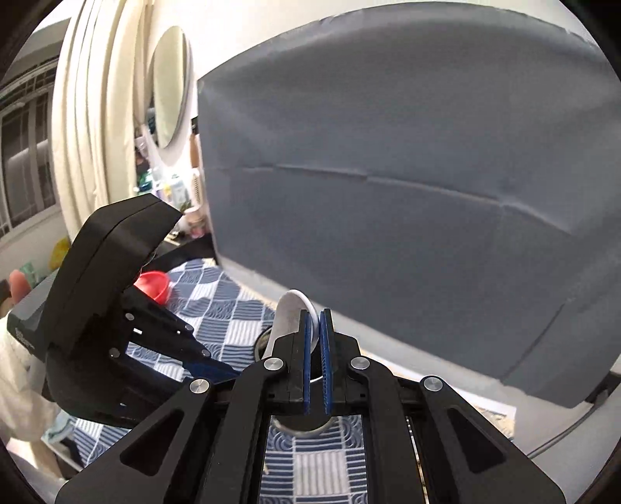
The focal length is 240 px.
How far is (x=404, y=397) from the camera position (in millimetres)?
66

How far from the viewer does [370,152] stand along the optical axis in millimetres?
330

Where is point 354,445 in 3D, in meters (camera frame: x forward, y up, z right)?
(0.269, -0.277, 0.066)

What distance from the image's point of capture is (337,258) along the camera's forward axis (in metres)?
0.46

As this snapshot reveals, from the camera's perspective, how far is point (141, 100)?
84.2cm

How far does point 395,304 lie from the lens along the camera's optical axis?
1.358 feet

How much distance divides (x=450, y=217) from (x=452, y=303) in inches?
5.61

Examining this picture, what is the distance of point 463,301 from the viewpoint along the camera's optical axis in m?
0.32

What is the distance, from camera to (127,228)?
62 millimetres

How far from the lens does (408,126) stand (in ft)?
0.91

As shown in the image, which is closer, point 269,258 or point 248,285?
point 269,258

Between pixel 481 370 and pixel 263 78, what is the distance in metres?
0.73

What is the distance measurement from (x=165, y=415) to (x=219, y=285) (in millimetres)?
625

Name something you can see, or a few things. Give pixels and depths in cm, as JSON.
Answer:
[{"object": "grey padded panel", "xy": [388, 193], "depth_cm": 33.9}, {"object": "bowl", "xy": [289, 314], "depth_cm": 15.1}]

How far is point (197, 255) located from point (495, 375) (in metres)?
0.92

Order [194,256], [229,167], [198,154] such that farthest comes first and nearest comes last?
[194,256]
[198,154]
[229,167]

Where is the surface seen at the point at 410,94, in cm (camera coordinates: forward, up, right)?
(25.1, 22.5, 13.8)

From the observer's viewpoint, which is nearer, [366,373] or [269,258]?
[366,373]
